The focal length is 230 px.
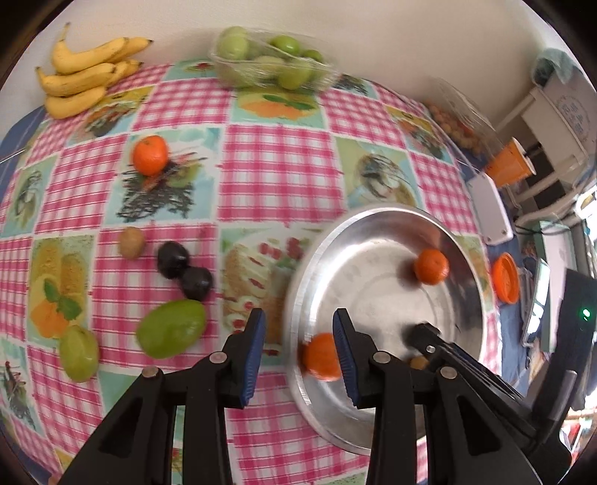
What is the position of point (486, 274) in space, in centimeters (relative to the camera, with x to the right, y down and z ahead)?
(28.7, 2.7, 26.0)

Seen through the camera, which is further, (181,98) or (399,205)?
(181,98)

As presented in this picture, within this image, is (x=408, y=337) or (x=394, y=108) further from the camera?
(x=394, y=108)

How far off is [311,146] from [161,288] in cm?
21.0

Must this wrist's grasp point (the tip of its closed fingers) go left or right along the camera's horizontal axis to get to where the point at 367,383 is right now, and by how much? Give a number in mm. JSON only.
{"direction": "right", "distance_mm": 24}

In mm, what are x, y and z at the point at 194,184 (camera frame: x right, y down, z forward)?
(-97, -69, 194)

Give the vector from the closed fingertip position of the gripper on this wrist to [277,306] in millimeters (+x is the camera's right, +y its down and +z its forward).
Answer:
(-16, 6, 51)

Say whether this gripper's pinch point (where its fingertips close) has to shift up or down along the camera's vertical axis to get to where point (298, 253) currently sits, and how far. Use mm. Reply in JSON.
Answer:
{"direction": "up", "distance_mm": 37}

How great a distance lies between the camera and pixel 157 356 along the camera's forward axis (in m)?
0.13

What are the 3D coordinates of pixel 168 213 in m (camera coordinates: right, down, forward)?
(-0.116, -0.039, 0.180)

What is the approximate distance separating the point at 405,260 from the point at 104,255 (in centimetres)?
29.7

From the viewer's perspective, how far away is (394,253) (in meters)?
0.22

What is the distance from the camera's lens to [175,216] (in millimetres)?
181

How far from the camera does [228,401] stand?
0.06 metres

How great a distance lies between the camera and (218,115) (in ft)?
0.73

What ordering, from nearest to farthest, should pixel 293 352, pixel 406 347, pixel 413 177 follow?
pixel 293 352 < pixel 406 347 < pixel 413 177

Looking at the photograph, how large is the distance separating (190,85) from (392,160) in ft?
1.00

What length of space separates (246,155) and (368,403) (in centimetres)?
22.9

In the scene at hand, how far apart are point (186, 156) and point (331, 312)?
208 millimetres

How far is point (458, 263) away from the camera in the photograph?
21.5cm

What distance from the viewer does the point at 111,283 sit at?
15.0 centimetres

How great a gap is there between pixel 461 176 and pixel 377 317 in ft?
1.02

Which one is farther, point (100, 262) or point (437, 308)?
point (437, 308)

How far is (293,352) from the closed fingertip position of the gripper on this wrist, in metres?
0.03

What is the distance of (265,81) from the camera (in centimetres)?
24.0

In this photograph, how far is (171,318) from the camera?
0.432 ft

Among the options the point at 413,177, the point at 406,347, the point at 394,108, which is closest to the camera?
the point at 406,347
